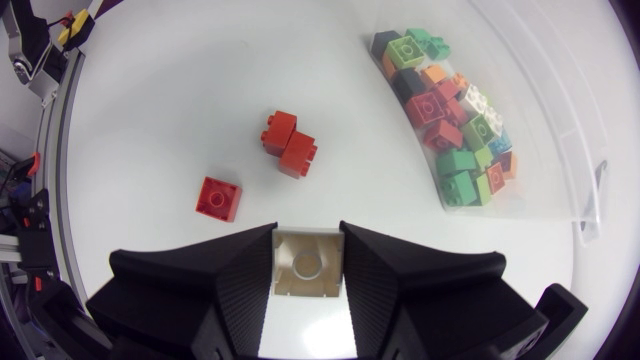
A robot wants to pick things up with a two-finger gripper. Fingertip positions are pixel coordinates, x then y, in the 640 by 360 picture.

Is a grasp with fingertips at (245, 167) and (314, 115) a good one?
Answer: Yes

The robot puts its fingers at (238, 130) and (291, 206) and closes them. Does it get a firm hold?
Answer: No

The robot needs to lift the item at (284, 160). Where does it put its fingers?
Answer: [[262, 169], [311, 132]]

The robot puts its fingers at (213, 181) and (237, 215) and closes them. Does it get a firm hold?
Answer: No

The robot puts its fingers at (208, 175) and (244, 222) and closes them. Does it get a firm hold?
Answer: Yes

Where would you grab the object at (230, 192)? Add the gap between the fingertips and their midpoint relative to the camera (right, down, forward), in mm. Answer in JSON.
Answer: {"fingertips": [[195, 192], [250, 209]], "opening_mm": 55, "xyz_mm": [-80, 29, 192]}

